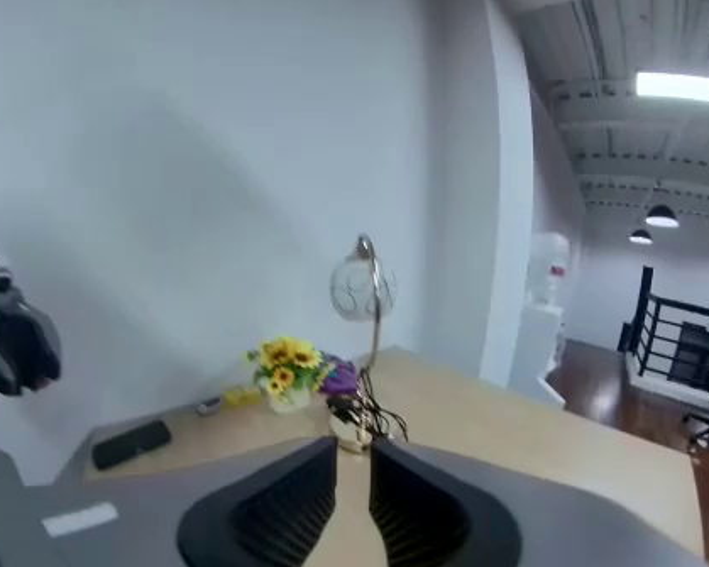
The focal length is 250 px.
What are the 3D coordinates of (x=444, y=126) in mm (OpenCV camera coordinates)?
(403, -730, 1064)

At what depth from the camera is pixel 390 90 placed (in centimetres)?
84.8

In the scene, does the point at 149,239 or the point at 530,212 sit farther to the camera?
the point at 530,212

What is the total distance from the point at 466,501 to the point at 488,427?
581mm

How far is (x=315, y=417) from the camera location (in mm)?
542

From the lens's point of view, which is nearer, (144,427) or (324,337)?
(144,427)

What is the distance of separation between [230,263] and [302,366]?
311mm

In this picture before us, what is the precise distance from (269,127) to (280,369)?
60.6cm

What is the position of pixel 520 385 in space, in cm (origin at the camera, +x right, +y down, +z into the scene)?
(110.3, 64.6, 142.2)

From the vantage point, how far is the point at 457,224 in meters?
1.070

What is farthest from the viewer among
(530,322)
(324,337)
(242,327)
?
(530,322)

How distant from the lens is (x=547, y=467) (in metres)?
0.341

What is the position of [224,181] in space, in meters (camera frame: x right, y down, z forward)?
(-0.312, -0.251, 0.571)

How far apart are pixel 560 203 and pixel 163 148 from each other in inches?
163.71

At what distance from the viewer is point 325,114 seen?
2.333 ft

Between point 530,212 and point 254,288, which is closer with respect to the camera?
point 254,288

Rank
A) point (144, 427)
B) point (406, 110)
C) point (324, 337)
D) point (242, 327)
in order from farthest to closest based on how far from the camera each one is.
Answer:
point (406, 110)
point (324, 337)
point (242, 327)
point (144, 427)

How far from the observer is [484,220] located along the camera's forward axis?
3.247 ft

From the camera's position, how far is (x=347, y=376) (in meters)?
0.674

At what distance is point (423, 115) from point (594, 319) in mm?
4674

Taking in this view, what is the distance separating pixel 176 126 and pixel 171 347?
519 mm

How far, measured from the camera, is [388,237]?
926 mm

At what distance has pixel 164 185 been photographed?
1.602 feet
